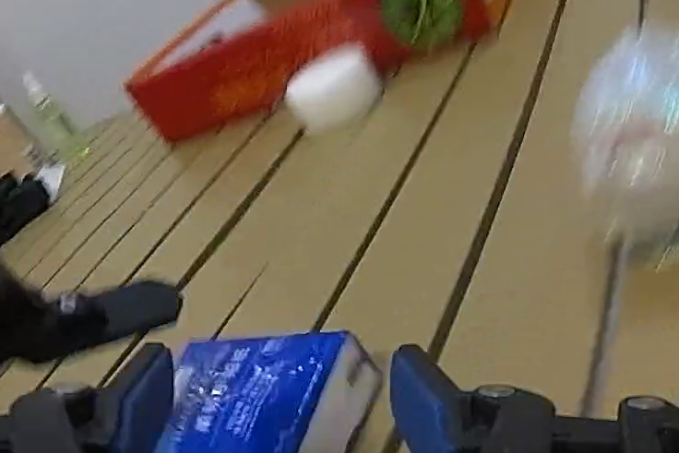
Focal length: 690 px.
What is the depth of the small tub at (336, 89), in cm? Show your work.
True size ≈ 6.4 cm
Opposite edges: (292, 114), (375, 67)
Size in the image = sqrt((375 - 292)^2 + (114 - 67)^2) = 95 px
Depth = focal length * true size / size in the image = 690 * 6.4 / 95 = 46.5 cm
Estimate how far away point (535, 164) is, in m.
0.282
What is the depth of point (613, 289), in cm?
20.0
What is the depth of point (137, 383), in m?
0.111
